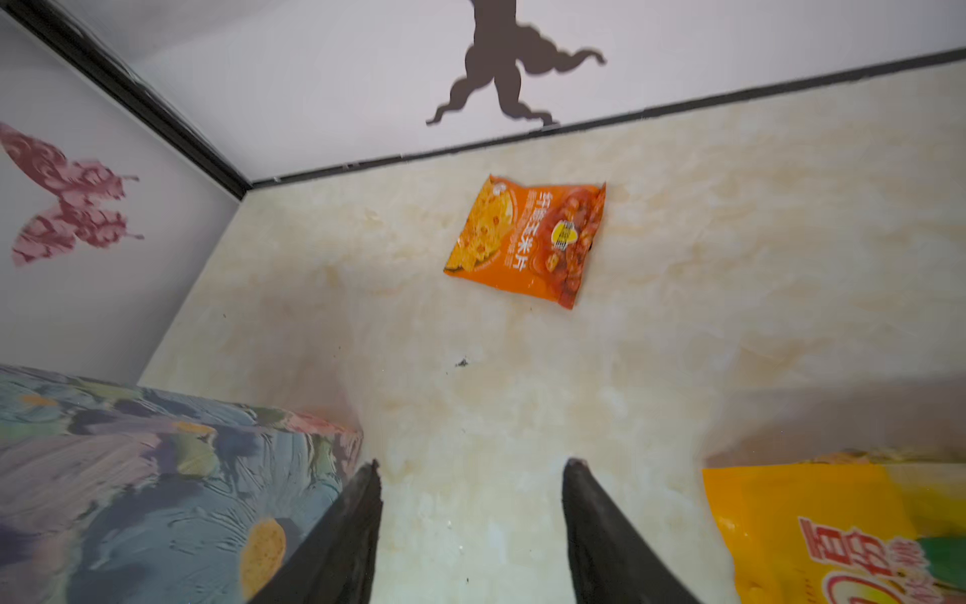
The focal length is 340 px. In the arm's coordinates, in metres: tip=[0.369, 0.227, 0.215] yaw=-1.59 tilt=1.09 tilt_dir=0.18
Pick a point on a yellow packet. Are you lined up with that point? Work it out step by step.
Yellow packet: at (840, 533)
Spot straight below the gripper: (565, 509)
Error right in the image ~ 0.134 m
Error up in the image ~ -0.014 m
Image right, in the arm's axes = (cos(yaw), sin(yaw)) = (cos(-1.59), sin(-1.59)) = (-0.019, -1.000)
Image up, in the arm's axes = (-sin(yaw), cos(yaw)) = (1.000, -0.019)
Move = error right * image right + error up * image up = 0.134 * (-0.019, -1.000) + (-0.014) * (1.000, -0.019) = (-0.017, -0.134) m
Target = tip + move = (0.369, 0.227) + (-0.017, -0.134) = (0.352, 0.093) m
Length of the move = sqrt((-0.017)**2 + (-0.134)**2) = 0.135 m
Lined up (within 0.02 m)? 0.135 >= 0.02, so no
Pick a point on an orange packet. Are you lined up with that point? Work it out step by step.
Orange packet: at (525, 242)
Spot straight below the gripper: (565, 509)
Error right in the image ~ -0.001 m
Error up in the image ~ 0.224 m
Image right, in the arm's axes = (cos(yaw), sin(yaw)) = (cos(-1.59), sin(-1.59)) = (-0.019, -1.000)
Image up, in the arm's axes = (-sin(yaw), cos(yaw)) = (1.000, -0.019)
Move = error right * image right + error up * image up = -0.001 * (-0.019, -1.000) + 0.224 * (1.000, -0.019) = (0.224, -0.003) m
Target = tip + move = (0.369, 0.227) + (0.224, -0.003) = (0.593, 0.224) m
Length of the move = sqrt(0.224**2 + (-0.003)**2) = 0.224 m
Lined up (within 0.02 m)? 0.224 >= 0.02, so no
